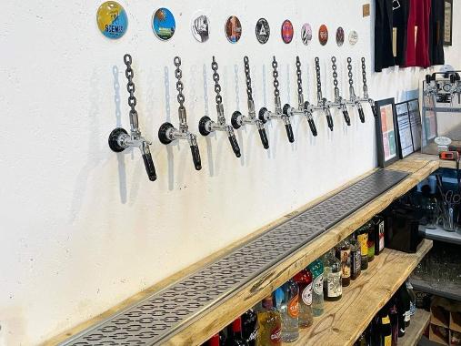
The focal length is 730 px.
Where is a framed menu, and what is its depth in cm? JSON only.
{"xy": [386, 133], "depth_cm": 320.7}
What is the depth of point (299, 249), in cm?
206.4
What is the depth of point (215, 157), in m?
2.078
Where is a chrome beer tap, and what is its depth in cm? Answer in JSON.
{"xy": [135, 134], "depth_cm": 174.9}
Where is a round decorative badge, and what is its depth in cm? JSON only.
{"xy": [164, 24], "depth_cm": 186.4}
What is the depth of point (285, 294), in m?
2.186
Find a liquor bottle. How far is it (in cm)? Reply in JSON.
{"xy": [290, 311], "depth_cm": 216.9}
